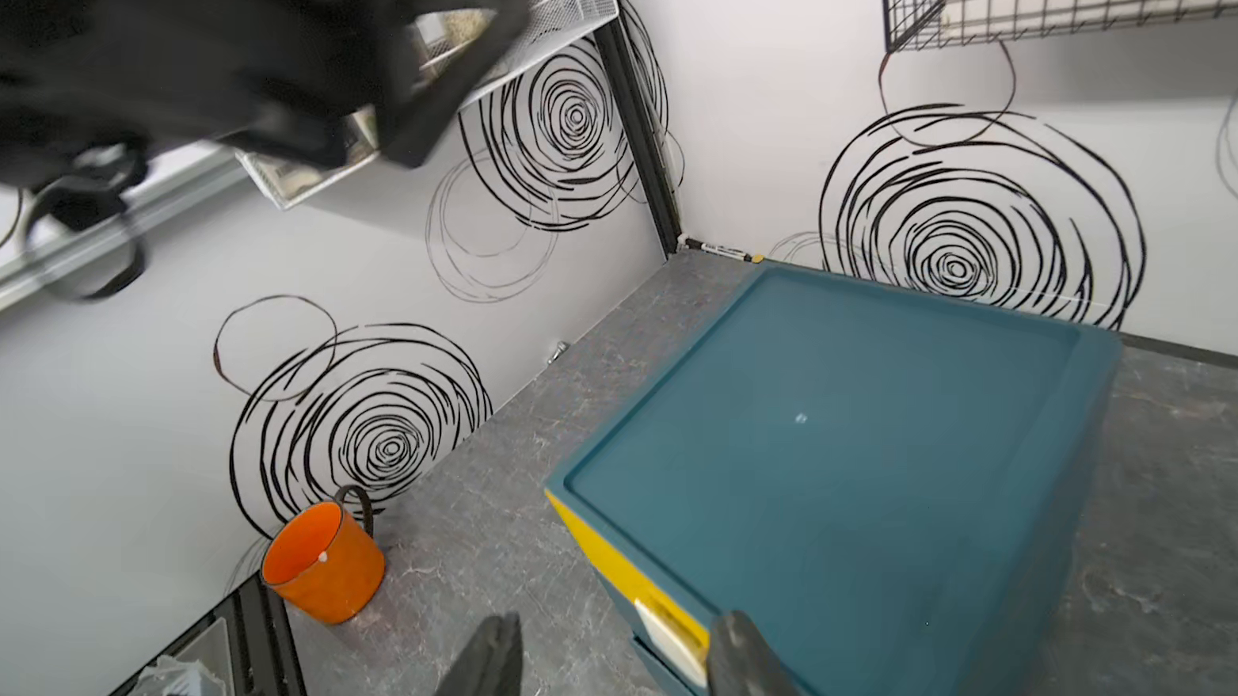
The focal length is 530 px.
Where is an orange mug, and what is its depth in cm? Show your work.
Location: (324, 563)
Edge pixels: (294, 517), (372, 595)
Size in the image = √((372 − 294)² + (595 − 517)²) = 110 px
Real size ≈ 11.2 cm
Depth = focal length × real size / size in the image = 530 × 11.2 / 110 = 54.0 cm
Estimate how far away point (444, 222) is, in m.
0.689
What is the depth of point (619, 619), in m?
0.450
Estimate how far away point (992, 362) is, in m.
0.239
